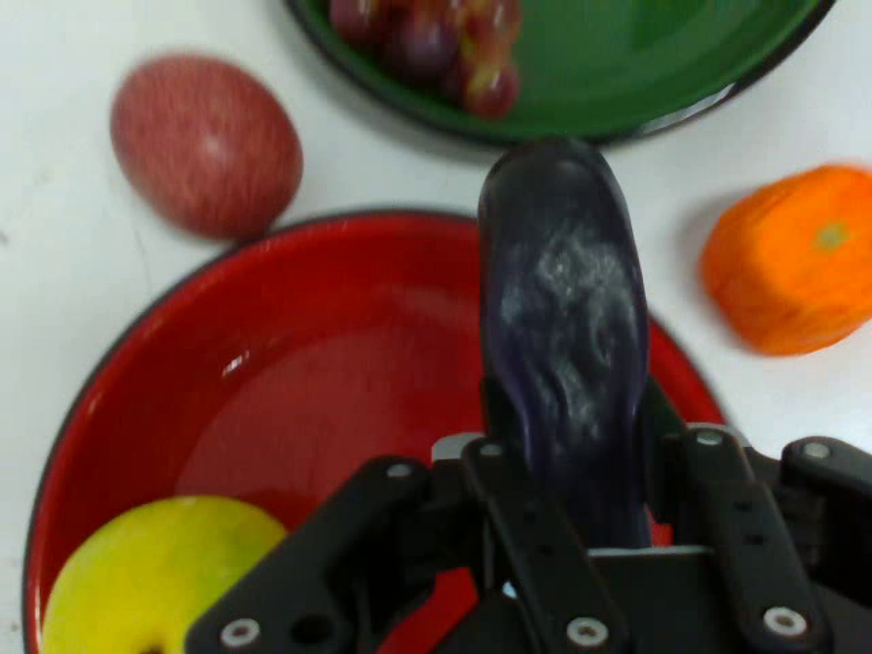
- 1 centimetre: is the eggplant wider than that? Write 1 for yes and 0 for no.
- 1
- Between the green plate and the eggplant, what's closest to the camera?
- The eggplant.
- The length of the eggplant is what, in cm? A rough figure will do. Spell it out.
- Eight centimetres.
